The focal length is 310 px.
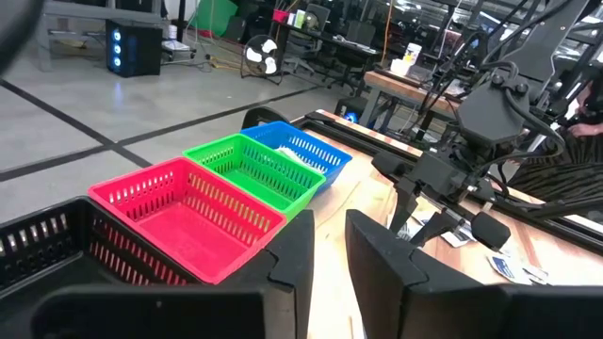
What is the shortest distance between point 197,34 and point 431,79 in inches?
179.58

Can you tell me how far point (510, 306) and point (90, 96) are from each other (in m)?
3.13

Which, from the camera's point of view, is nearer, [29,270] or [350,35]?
[29,270]

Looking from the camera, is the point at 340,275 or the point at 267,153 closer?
the point at 340,275

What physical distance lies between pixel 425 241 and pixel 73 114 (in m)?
2.61

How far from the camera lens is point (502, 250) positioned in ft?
1.59

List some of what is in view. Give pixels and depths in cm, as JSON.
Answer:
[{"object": "red bin", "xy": [189, 212], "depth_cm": 35.9}]

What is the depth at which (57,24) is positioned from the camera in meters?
2.87

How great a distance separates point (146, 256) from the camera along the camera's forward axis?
9.52 inches

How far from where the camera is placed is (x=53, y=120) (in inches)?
80.72

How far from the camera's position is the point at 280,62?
4513mm

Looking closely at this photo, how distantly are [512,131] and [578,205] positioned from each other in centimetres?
39.3

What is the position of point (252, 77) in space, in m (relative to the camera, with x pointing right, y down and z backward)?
(-0.721, -1.354, -4.353)

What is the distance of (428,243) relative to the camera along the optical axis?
444mm

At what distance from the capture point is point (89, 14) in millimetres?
2811

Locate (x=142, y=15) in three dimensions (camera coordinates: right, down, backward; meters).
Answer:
(-1.710, -1.671, -3.215)

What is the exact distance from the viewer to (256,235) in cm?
33.0

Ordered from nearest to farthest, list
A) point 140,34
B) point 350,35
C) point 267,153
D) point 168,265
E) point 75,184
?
point 168,265, point 267,153, point 75,184, point 140,34, point 350,35
